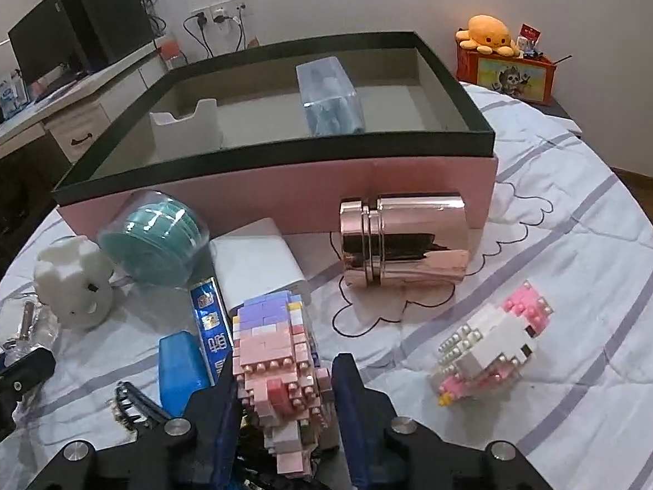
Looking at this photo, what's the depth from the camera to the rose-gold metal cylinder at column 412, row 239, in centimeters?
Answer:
It's 13.2 cm away.
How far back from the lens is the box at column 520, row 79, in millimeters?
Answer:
Looks like 761 mm.
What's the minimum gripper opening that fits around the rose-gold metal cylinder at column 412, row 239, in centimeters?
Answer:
Close to 3.8 cm.
